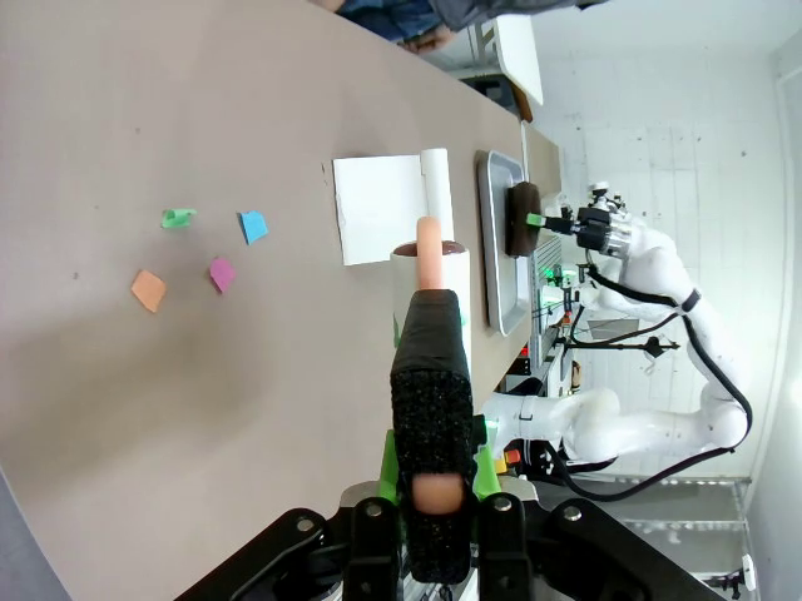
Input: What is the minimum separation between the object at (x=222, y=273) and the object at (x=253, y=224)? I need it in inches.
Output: 1
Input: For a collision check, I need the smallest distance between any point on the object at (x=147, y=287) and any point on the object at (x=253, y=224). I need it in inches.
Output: 3
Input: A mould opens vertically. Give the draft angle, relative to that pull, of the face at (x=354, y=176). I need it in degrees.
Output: 43
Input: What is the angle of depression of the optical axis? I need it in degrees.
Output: 28
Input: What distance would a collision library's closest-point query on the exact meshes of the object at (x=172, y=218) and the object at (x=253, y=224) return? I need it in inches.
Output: 2
